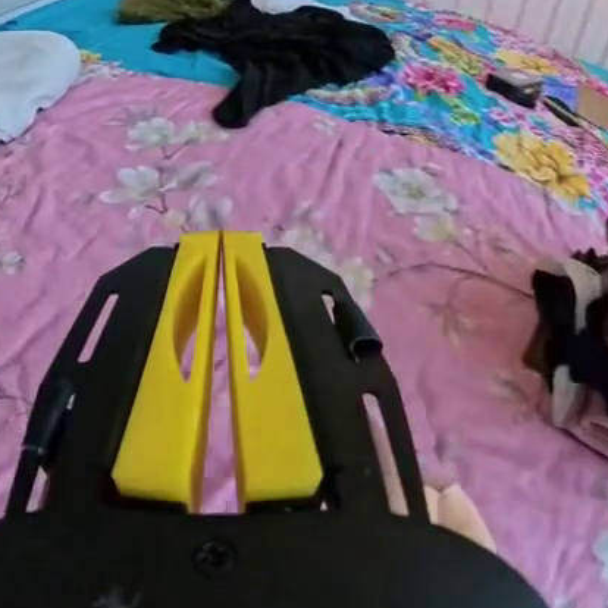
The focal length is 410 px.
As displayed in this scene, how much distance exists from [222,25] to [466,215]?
889 millimetres

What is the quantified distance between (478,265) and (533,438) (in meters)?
0.256

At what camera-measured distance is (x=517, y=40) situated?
136.1 centimetres

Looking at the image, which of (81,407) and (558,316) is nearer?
(81,407)

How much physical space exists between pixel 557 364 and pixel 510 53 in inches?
50.31

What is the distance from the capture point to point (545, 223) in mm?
681

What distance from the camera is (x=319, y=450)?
0.071 m

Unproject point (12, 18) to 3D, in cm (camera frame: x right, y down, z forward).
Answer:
(-105.1, -104.8, 101.5)

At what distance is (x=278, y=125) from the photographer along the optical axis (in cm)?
74.2

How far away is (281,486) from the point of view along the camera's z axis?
66mm

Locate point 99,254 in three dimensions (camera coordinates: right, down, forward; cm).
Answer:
(-27.9, -6.2, 51.4)

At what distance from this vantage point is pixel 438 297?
21.74 inches

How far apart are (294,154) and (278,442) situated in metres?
0.683

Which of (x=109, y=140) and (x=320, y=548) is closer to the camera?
(x=320, y=548)

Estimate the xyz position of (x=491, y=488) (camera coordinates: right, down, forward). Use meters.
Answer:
(0.208, 0.201, 0.416)

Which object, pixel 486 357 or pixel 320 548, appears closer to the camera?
pixel 320 548

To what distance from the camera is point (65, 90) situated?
0.736 meters

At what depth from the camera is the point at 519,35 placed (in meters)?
1.408

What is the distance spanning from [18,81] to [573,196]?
46.96 inches

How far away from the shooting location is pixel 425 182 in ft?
2.271

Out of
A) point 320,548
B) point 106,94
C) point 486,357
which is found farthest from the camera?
point 106,94

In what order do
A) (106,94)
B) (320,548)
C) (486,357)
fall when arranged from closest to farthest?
(320,548) → (486,357) → (106,94)

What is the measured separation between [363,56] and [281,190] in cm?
54.7
